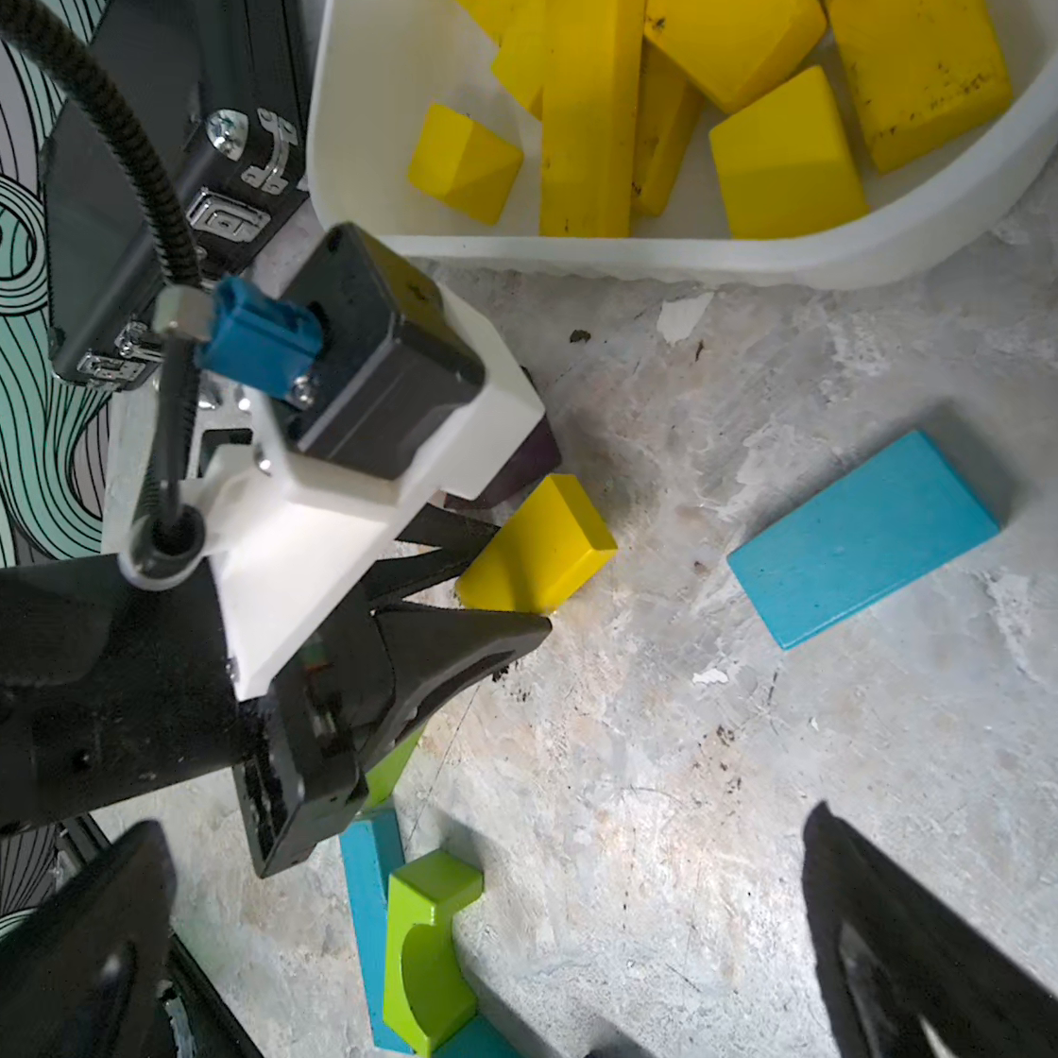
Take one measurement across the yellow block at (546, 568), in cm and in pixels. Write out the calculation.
Real size ≈ 3.1 cm
Endpoints: (504, 526), (573, 595)
Size in the image = sqrt((573 - 504)^2 + (595 - 526)^2) = 98 px
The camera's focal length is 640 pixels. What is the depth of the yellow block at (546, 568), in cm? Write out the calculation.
Distance = focal length * real size / size in the image = 640 * 3.1 / 98 = 20.2 cm
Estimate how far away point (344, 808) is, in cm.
15.2
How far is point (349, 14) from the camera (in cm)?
25.5
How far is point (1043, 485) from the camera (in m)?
0.155
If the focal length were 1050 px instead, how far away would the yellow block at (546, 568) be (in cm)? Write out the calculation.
Distance = focal length * real size / size in the image = 1050 * 3.1 / 98 = 33.2 cm
